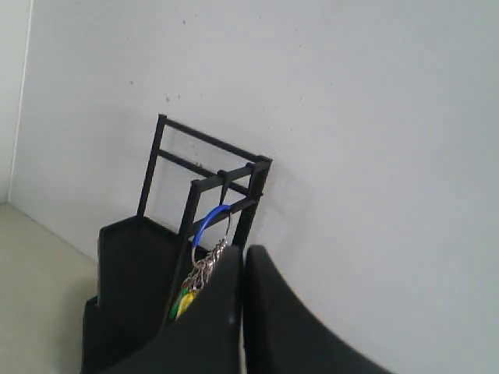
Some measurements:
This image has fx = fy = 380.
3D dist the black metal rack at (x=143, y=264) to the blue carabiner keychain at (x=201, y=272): 6.6 inches
